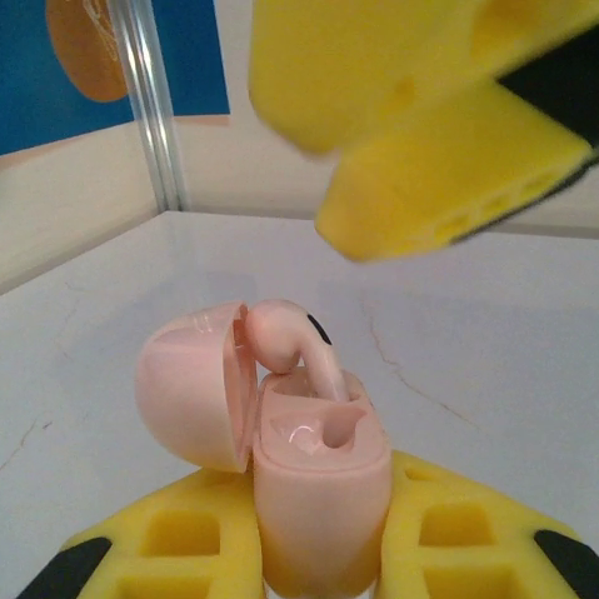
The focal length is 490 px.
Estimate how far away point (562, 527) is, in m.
0.062
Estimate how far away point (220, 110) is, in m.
0.689
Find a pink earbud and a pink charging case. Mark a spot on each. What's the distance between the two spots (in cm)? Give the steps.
Pink earbud: at (284, 334), depth ≈ 9.1 cm
Pink charging case: at (320, 515), depth ≈ 6.4 cm
Offset in the image plane ≈ 2.3 cm
Depth offset = 9.1 − 6.4 = 2.7 cm
Total distance = √(offset in the image plane² + depth offset²) = √(2.3² + 2.7²) = 3.5 cm
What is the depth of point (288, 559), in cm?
6.7
